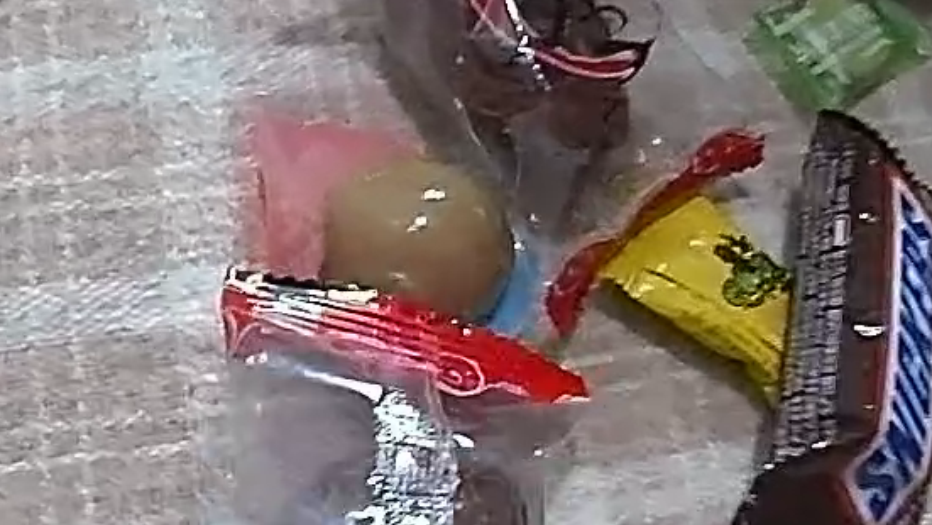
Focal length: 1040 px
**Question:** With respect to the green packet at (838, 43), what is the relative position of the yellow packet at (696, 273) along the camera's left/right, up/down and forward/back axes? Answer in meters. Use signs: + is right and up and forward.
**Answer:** (-0.04, -0.05, -0.03)

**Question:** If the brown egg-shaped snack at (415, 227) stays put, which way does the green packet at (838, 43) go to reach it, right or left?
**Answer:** left

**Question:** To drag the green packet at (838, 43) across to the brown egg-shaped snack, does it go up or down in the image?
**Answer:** down

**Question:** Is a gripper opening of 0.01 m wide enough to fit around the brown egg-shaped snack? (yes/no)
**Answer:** No.

